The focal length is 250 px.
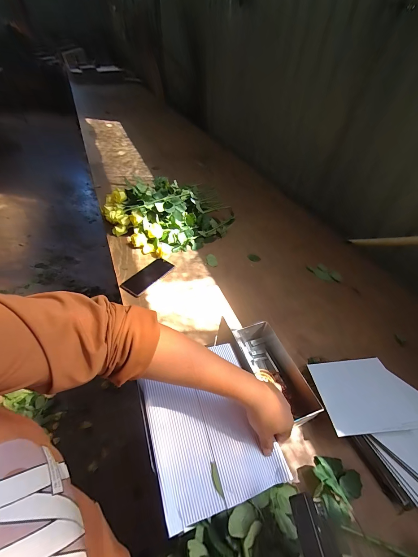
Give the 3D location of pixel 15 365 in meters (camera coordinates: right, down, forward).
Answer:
(-0.155, 0.069, 0.201)

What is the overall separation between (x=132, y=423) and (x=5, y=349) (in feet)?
4.017

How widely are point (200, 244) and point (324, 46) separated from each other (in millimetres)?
1096

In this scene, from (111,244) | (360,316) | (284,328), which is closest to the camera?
(284,328)

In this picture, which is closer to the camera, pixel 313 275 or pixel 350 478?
pixel 350 478

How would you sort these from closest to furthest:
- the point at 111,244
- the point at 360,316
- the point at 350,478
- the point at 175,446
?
the point at 175,446
the point at 350,478
the point at 360,316
the point at 111,244

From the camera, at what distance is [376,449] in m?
0.446

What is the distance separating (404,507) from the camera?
1.400 ft

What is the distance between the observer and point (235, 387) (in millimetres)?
303

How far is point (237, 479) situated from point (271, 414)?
0.358 ft

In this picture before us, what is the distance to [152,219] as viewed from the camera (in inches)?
36.71

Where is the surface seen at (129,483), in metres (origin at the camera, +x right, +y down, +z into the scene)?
(-0.332, 0.855, 1.045)

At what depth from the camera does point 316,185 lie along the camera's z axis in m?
1.202

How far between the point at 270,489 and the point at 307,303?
1.635 ft

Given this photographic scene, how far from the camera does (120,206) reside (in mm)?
960

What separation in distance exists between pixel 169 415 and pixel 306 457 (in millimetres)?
293

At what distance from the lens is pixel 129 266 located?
2.705 ft

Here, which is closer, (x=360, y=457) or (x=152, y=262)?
(x=360, y=457)

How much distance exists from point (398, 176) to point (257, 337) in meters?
0.808

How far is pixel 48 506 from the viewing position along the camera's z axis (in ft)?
0.643

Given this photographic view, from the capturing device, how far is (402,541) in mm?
405

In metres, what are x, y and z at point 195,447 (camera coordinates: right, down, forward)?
(-0.018, 0.236, 0.350)

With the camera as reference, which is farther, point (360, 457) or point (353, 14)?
point (353, 14)
